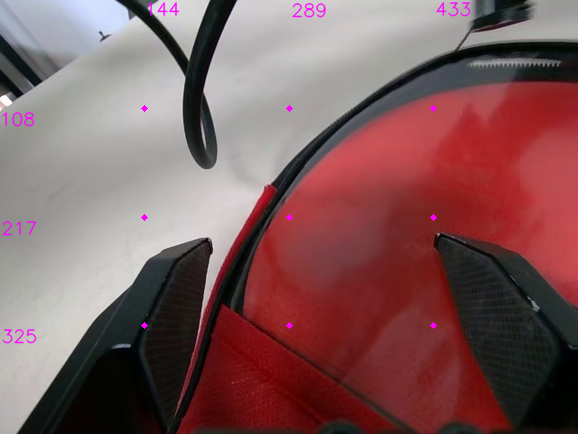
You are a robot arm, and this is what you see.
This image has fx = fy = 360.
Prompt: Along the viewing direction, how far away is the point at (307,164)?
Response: About 14.2 centimeters

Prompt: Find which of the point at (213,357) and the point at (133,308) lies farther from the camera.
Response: The point at (213,357)

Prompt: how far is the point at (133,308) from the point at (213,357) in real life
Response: About 4.3 centimeters

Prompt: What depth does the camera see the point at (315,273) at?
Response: About 11.2 centimeters

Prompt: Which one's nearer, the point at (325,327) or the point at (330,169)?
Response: The point at (325,327)

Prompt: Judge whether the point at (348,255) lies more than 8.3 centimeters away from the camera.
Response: Yes

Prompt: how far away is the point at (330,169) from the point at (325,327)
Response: About 6.0 centimeters

